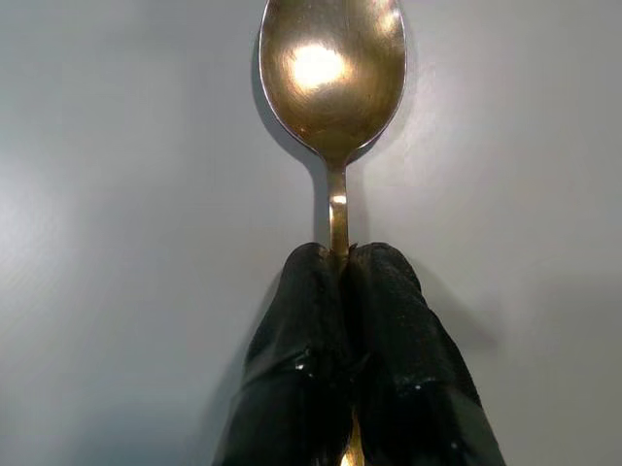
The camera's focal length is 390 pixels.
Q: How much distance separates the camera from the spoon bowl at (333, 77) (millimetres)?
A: 111 mm.
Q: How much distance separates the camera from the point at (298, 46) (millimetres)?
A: 109 mm.
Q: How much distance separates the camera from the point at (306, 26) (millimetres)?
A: 108 mm.
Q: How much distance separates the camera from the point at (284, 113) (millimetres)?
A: 112 mm.
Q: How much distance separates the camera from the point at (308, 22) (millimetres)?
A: 108 mm.
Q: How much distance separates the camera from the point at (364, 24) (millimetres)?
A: 109 mm.
